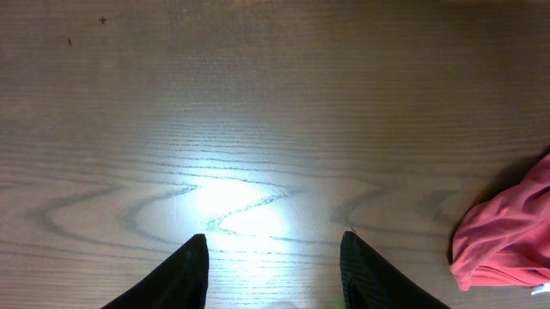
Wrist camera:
<question>Is the red cloth @ <501, 239> positioned less than 60cm from the arm's fingertips? Answer yes or no.</question>
<answer>Yes</answer>
